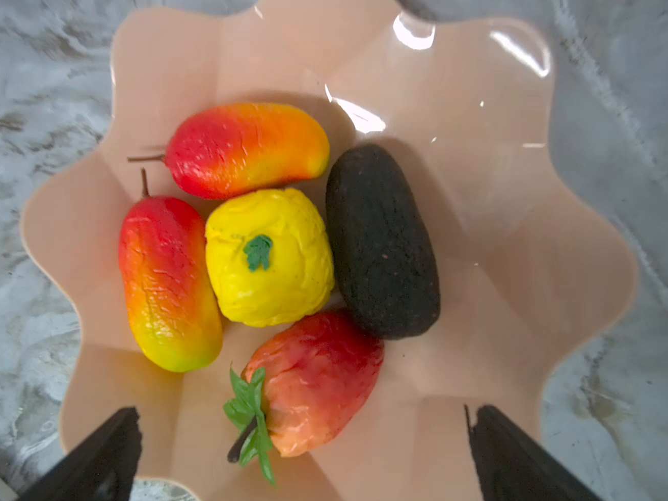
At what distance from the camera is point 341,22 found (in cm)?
16.8

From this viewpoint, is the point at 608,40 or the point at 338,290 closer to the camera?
the point at 338,290

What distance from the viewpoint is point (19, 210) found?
0.703ft

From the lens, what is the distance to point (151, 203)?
160 millimetres

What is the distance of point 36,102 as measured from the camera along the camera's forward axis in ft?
0.712

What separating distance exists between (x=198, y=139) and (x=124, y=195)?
2.16 inches

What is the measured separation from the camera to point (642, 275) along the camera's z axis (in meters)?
0.208

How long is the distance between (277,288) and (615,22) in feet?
0.823

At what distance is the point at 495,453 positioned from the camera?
91mm

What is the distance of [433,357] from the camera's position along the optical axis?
18.5 centimetres

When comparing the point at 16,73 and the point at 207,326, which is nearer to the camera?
the point at 207,326

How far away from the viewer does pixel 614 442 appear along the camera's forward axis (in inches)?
8.04

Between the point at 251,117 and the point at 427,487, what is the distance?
0.573 ft

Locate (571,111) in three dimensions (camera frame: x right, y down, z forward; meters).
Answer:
(0.141, -0.078, 0.212)

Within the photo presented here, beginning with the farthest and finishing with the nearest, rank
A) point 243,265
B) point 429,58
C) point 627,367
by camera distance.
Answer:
1. point 627,367
2. point 429,58
3. point 243,265

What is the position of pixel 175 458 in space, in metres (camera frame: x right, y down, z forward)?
(-0.074, 0.090, 0.159)

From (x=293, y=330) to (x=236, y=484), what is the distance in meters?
0.070

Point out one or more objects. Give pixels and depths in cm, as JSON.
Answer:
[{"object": "bumpy yellow fruit", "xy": [267, 258], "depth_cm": 14.4}, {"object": "strawberry", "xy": [315, 381], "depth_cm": 14.8}, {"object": "fruit bowl", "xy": [514, 297], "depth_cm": 17.0}]
